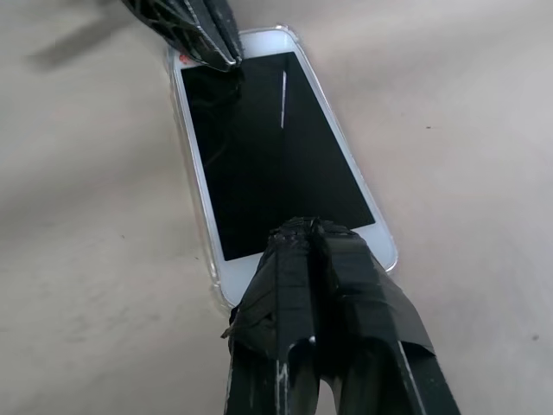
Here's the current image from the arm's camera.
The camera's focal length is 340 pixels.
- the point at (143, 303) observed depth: 11cm
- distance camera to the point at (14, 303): 11cm
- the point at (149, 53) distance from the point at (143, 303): 11cm
